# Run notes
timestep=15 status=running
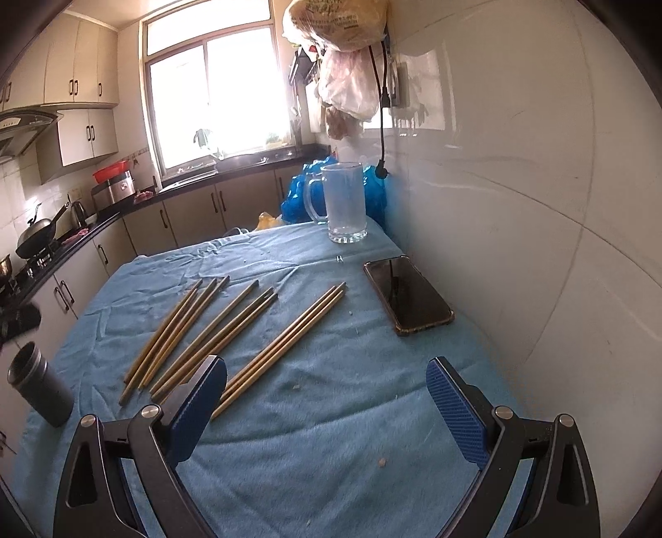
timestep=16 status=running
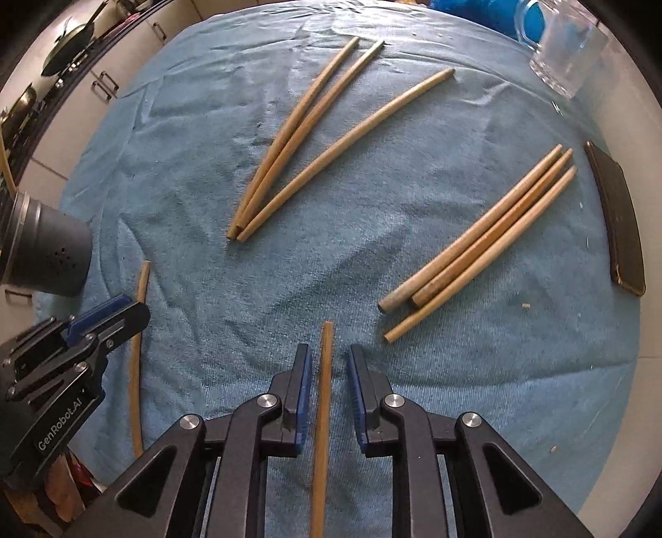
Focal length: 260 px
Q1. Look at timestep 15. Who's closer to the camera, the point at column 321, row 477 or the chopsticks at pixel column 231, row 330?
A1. Going with the point at column 321, row 477.

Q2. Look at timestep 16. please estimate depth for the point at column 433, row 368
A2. Depth: 11.6 centimeters.

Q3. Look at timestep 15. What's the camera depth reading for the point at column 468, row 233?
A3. The depth is 38.4 centimeters.

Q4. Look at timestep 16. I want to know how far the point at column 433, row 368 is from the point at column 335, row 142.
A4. 14.2 centimeters or so.

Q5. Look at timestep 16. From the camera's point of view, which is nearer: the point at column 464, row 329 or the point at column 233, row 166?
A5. The point at column 464, row 329, it seems.

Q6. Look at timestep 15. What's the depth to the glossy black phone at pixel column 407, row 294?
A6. I'd estimate 32.6 centimeters.

